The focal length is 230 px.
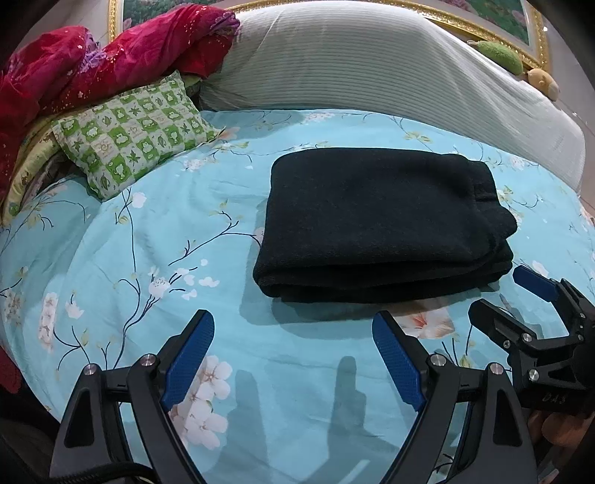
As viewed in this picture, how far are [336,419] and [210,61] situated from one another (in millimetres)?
712

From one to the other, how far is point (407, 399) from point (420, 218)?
129 mm

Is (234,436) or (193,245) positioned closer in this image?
(234,436)

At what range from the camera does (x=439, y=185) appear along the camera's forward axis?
0.18 metres

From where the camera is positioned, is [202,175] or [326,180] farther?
[202,175]

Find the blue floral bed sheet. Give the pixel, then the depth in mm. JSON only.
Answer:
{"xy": [149, 260], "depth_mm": 199}

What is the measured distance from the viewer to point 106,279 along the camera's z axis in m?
0.17

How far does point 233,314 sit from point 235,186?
7.90 inches

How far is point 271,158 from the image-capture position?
367 millimetres

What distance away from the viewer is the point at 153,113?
1.116 ft

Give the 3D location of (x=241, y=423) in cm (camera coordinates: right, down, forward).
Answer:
(-2.9, 10.0, 10.1)

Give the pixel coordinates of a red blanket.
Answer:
(93, 60)

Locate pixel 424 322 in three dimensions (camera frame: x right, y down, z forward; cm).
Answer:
(10.1, 5.6, 14.9)

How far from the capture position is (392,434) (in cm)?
9.1

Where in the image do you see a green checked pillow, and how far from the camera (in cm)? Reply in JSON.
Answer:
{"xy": [130, 142], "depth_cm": 29.6}

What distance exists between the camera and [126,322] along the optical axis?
0.477 feet

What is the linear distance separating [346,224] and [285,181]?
71 mm

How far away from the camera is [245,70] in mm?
488

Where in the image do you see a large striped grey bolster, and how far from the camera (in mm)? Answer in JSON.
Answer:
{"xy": [372, 63], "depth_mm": 394}

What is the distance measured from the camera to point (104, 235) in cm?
21.4

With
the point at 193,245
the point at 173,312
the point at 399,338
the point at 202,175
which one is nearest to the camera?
the point at 399,338
